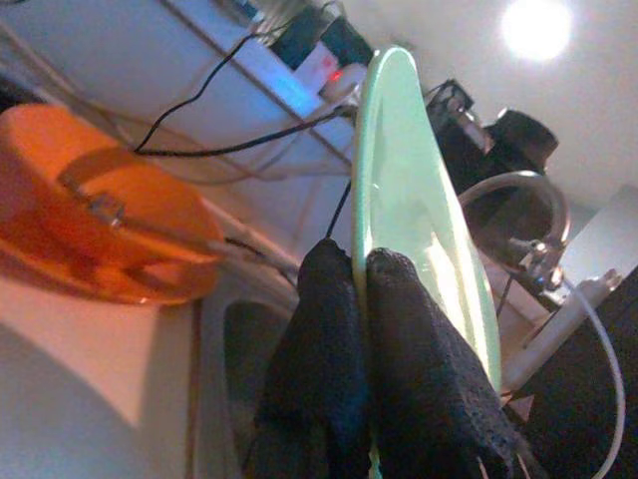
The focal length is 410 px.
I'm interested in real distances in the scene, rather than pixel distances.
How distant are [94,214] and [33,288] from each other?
0.06 metres

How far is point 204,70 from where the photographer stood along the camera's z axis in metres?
0.47

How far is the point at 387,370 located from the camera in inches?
2.62

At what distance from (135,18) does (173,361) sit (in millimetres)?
382

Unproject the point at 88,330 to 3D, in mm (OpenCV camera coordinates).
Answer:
(-144, 54, 253)

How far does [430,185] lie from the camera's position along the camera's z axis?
0.20 metres

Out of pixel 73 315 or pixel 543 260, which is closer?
pixel 73 315

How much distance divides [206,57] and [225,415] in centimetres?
39.6

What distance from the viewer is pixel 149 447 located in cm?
21.5

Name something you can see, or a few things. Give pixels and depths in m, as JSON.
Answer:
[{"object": "plate", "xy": [400, 189], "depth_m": 0.183}]

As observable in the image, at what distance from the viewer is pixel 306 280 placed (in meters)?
0.08

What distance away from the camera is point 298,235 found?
0.60 meters

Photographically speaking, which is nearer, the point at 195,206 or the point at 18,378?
the point at 18,378

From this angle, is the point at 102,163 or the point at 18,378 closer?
the point at 18,378

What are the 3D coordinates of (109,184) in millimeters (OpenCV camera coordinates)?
(-197, -58, 379)

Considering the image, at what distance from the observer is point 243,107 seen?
1.641 feet

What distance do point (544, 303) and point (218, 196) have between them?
25.00 inches

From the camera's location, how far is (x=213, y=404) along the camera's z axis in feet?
0.92
